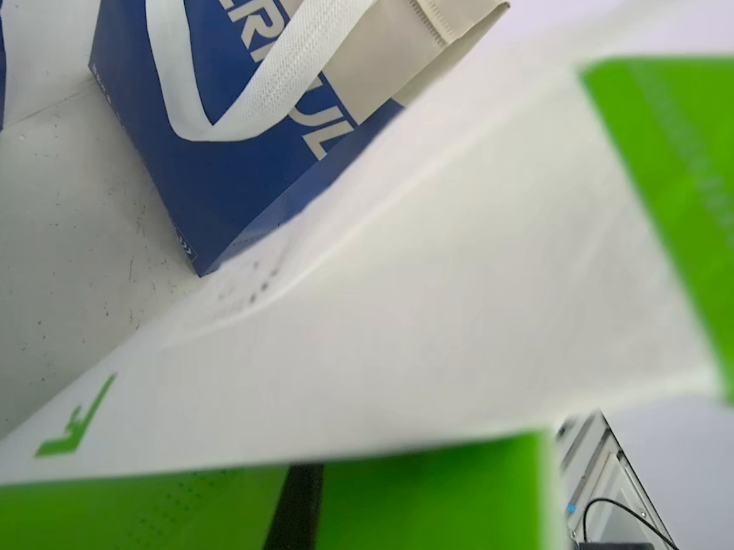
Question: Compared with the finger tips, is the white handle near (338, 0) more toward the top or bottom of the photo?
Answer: Top

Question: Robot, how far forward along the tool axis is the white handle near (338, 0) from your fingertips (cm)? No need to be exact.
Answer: 16 centimetres

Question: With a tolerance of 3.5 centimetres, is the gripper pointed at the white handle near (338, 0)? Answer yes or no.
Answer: No

